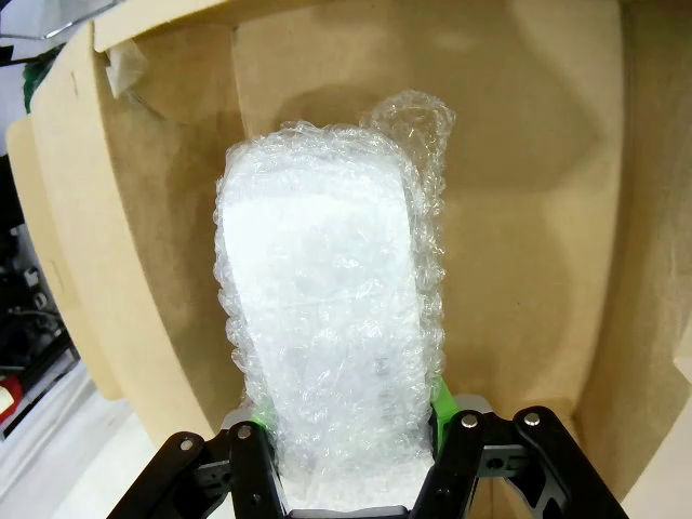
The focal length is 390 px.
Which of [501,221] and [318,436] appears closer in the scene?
[318,436]

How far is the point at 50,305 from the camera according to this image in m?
1.759

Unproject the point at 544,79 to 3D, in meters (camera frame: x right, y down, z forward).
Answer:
(0.081, -0.077, 0.138)

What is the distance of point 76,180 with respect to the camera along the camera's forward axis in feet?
0.405

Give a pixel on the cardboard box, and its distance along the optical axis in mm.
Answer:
(518,216), 167 mm

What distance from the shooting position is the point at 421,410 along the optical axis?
11.2cm

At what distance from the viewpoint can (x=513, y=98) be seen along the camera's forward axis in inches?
5.71

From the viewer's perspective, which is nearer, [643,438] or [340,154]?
[340,154]

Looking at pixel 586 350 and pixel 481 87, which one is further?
pixel 586 350

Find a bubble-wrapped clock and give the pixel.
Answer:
(325, 324)

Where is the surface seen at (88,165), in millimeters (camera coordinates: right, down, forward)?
(-90, -34, 112)

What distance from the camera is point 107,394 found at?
0.898 ft

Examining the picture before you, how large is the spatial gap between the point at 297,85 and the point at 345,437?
0.143 m

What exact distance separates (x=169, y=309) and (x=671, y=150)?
19.4cm

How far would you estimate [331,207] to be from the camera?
0.301 ft

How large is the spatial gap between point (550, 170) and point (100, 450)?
4.626ft

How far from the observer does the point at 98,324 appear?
0.179 metres

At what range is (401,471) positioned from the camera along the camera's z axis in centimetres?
12.0

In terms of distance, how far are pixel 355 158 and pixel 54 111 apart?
0.129m
